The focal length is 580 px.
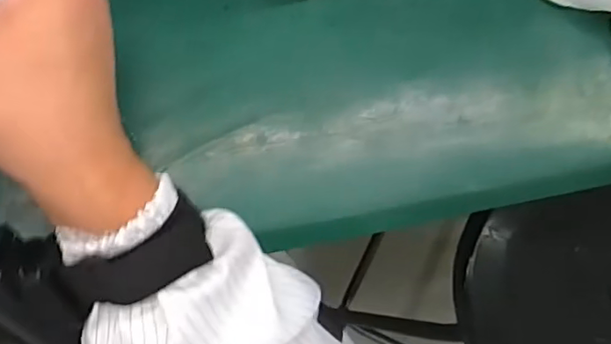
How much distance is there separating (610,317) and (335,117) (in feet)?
1.500

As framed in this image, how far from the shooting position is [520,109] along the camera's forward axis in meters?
0.354

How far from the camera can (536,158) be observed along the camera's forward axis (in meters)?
0.349

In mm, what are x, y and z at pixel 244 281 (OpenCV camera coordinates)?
(-28, 48, 250)

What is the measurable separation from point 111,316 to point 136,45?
15.5 centimetres

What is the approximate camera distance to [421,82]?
34.3cm

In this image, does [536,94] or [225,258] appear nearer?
[225,258]

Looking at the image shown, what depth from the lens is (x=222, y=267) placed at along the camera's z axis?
241 mm

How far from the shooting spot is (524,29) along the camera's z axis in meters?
0.357

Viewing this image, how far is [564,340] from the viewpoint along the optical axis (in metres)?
0.660

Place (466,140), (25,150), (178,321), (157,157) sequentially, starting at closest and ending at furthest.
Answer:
(25,150) < (178,321) < (157,157) < (466,140)

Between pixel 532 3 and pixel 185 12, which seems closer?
pixel 185 12

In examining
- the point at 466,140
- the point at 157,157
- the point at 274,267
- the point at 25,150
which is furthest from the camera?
the point at 466,140

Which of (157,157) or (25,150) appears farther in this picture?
(157,157)

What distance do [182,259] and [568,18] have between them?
0.268m

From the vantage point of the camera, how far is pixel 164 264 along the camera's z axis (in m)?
0.229

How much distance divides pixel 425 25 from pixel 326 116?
0.078 m

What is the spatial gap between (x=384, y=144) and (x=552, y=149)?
9.5 cm

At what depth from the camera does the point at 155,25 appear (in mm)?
320

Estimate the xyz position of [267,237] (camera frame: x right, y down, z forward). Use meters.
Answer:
(-0.022, 0.036, 0.312)

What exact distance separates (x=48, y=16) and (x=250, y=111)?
14.2 cm

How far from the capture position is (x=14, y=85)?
196 millimetres

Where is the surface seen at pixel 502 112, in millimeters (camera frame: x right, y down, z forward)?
(108, -34, 350)
